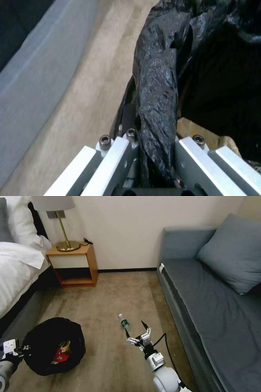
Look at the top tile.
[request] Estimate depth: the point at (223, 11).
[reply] ~0.14 m
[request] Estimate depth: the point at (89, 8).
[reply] ~0.53 m
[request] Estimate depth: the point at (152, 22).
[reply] ~0.14 m
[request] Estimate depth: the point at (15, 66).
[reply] ~0.30 m
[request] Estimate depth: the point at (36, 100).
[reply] ~0.38 m
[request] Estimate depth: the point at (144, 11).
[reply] ~0.71 m
